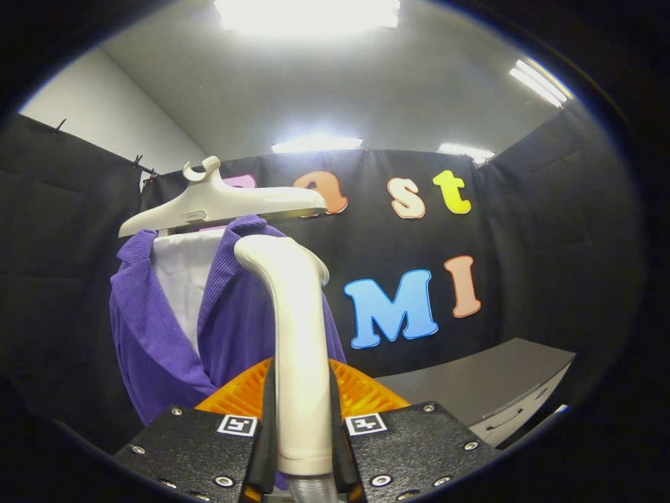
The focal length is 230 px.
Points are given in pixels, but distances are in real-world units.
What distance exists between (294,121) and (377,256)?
2.369 m

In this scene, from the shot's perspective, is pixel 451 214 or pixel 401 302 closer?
pixel 401 302

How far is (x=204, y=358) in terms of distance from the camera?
226 mm

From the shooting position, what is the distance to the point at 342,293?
2.701 feet

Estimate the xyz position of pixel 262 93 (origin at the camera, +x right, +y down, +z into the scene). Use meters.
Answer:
(-0.643, -1.876, 1.722)

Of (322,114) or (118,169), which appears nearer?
(118,169)

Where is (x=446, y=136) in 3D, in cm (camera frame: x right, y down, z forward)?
(168.1, -188.4, 262.5)

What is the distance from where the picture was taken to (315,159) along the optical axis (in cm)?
97.6

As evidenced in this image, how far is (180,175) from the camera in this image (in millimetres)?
884

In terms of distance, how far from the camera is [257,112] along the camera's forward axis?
6.582 ft

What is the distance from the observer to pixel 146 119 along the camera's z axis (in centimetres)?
119.3

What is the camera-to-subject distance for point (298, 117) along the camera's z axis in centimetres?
222.8

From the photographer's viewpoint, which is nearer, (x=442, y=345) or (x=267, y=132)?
(x=442, y=345)

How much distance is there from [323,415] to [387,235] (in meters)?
0.872

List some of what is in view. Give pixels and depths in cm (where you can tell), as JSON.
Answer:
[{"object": "white panel", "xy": [184, 280], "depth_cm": 26.2}, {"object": "grey cabinet", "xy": [489, 392]}, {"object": "garment steamer", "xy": [297, 327], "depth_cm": 11.6}, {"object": "purple corduroy garment", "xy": [160, 335], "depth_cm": 21.4}, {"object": "white hanger", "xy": [217, 202]}]

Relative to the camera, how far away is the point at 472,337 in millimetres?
819

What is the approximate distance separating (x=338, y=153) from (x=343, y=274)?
653mm

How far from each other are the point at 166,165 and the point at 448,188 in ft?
7.485
